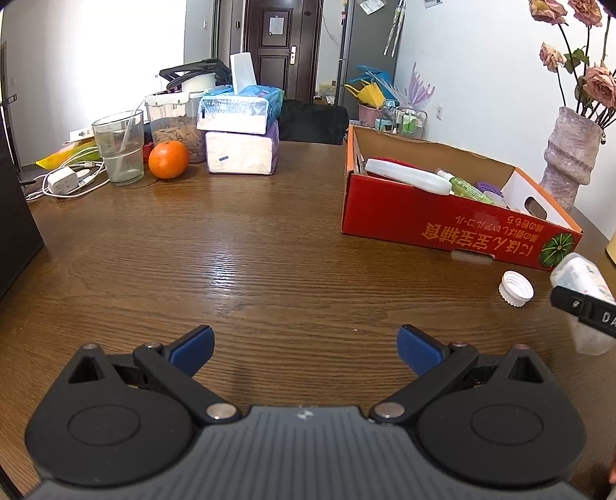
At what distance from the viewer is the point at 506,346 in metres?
0.199

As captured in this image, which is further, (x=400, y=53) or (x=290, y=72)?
(x=290, y=72)

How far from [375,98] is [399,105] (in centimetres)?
33.0

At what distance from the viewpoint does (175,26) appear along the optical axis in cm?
170.2

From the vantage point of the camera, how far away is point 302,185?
0.392m

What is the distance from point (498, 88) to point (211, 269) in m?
1.450

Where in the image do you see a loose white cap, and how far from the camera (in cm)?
(517, 289), 23.6 cm

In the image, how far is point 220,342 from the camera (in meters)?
0.192

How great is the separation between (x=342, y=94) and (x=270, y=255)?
2.893 m

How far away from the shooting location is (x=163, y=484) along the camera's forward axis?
0.110 ft

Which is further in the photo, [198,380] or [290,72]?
[290,72]

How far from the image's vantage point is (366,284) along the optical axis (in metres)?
0.251

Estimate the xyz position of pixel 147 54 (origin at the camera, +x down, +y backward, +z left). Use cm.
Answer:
(-183.7, -182.6, 144.6)

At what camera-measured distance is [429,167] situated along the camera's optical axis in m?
0.455

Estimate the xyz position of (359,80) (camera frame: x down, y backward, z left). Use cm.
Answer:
(-163.5, -228.4, -48.9)

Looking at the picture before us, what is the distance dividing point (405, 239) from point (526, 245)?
16.1 centimetres

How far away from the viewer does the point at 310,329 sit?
209 millimetres

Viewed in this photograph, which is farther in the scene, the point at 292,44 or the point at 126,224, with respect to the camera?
the point at 292,44
